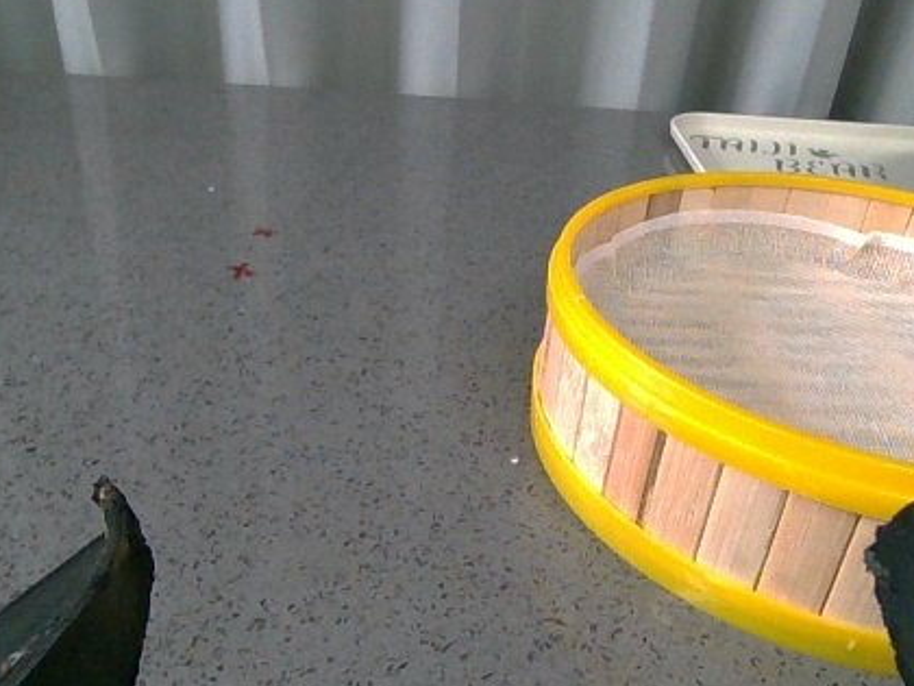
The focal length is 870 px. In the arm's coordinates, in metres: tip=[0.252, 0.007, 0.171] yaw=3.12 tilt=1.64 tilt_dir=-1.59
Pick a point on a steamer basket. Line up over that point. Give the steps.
Steamer basket: pixel (756, 488)
Where the gripper would land: below the picture
Gap right in the picture ≈ 0.081 m
Gap up in the picture ≈ 0.110 m
Picture right, in the arm's axes = (cos(yaw), sin(yaw)) = (cos(3.12), sin(3.12)) = (-1.000, 0.022)
Picture up, in the arm's axes = (-sin(yaw), cos(yaw)) = (-0.022, -1.000)
Move = gap right × picture right + gap up × picture up = 0.081 × (-1.000, 0.022) + 0.110 × (-0.022, -1.000) = (-0.083, -0.108) m
Target = tip + move = (0.252, 0.007) + (-0.083, -0.108) = (0.169, -0.101) m
Length of the move = √((-0.083)² + (-0.108)²) = 0.136 m
Lined up already (within 0.02 m)? 0.136 ≥ 0.02, so no
